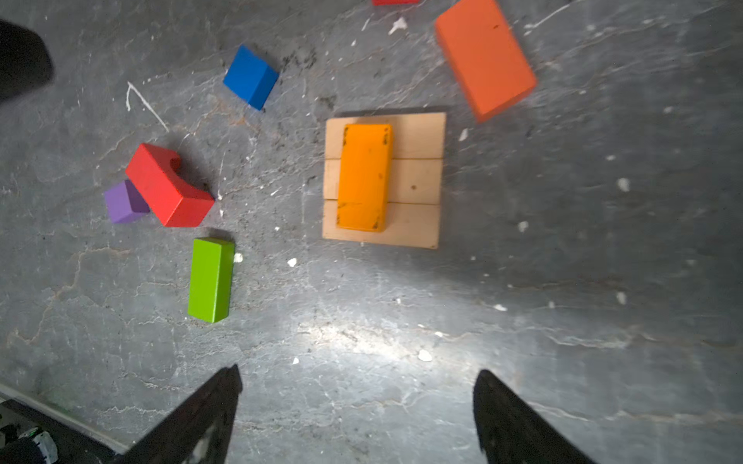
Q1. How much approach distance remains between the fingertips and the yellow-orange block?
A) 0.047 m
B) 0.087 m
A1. B

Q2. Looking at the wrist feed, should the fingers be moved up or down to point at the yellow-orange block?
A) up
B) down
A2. A

